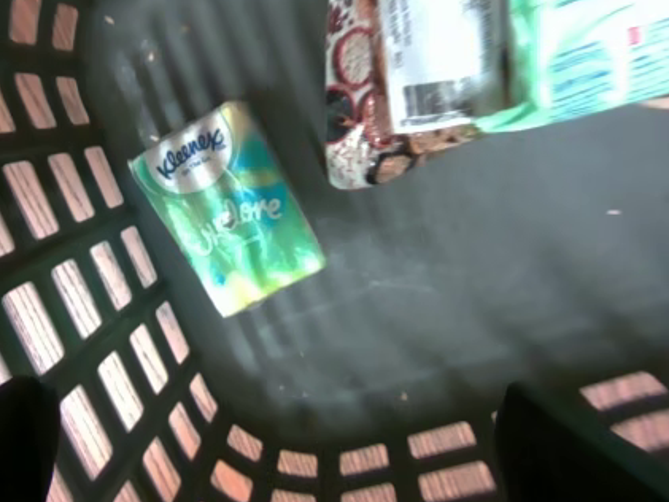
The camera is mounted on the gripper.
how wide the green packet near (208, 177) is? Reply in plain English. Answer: I'd say 5.0 centimeters.
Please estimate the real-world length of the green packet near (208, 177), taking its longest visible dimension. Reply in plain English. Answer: 7.3 centimeters.
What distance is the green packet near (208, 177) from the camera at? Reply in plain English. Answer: 19.9 centimeters or so.
